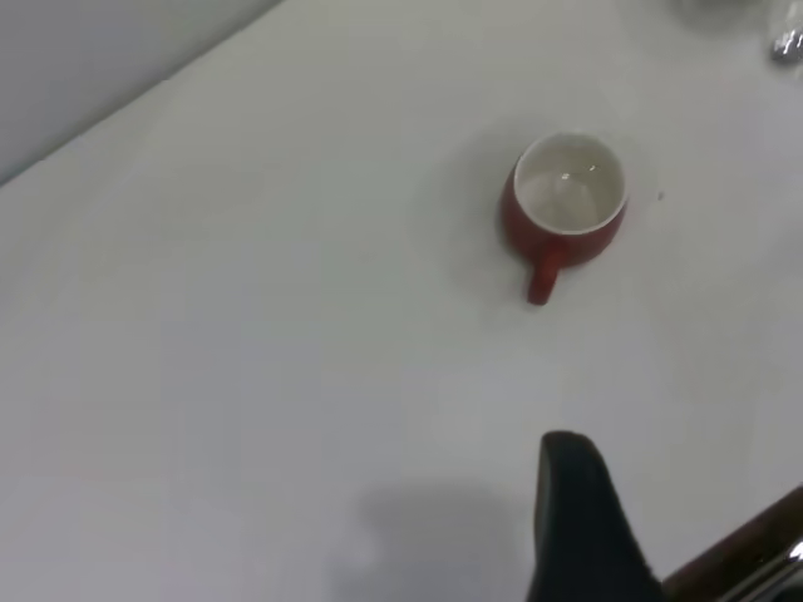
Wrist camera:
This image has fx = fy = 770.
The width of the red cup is 99 mm.
